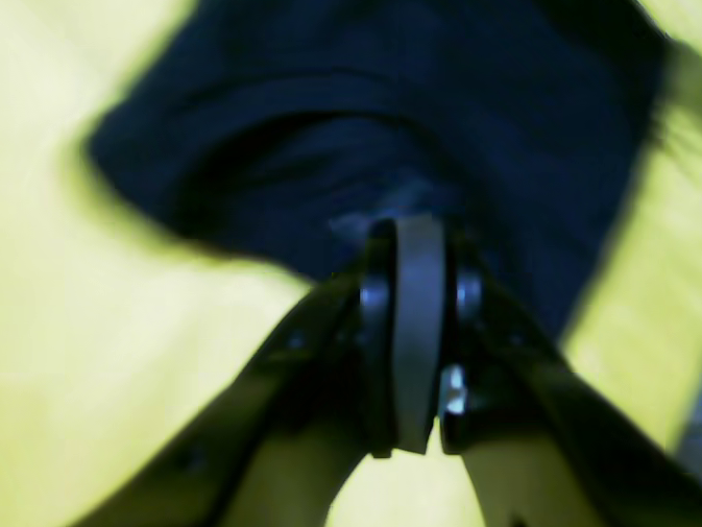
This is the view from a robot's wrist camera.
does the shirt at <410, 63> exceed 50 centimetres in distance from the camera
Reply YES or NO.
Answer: NO
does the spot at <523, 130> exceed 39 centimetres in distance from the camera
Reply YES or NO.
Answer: NO
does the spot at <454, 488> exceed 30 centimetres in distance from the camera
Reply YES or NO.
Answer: NO
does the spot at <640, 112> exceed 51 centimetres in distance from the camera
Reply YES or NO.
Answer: NO
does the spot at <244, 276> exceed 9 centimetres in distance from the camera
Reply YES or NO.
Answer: YES
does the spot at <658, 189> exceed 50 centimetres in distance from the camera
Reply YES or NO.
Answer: NO
